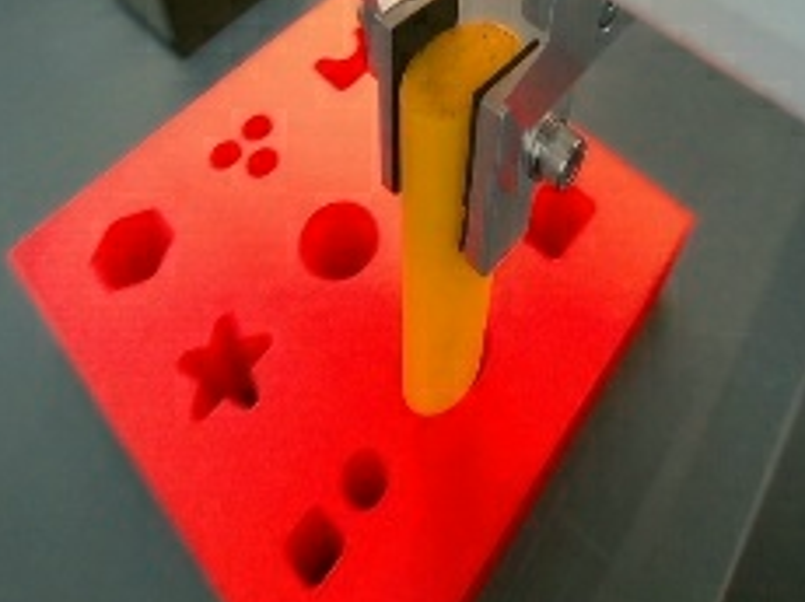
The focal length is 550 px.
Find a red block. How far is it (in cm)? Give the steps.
Pixel: (225, 292)
Endpoints: (67, 206), (536, 492)
Apparent span = √((536 - 67)² + (492 - 206)²) = 549 px
Real span ≈ 24.0 cm
Distance from the camera = focal length × real span / apparent span = 550 × 24.0 / 549 = 24.0 cm
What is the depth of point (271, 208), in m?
0.263
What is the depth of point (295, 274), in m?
0.246
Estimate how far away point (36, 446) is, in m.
0.265
